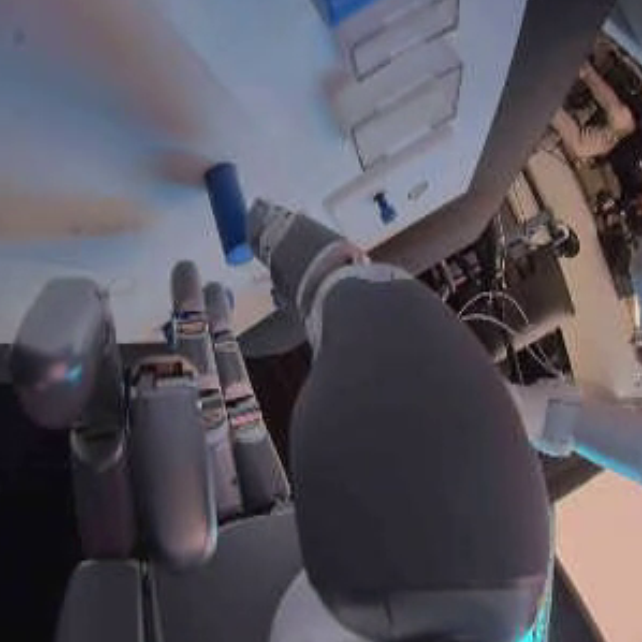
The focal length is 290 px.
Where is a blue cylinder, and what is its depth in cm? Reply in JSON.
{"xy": [224, 187], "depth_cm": 12.3}
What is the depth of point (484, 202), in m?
0.393
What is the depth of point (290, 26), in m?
0.088
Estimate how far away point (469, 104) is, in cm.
16.4
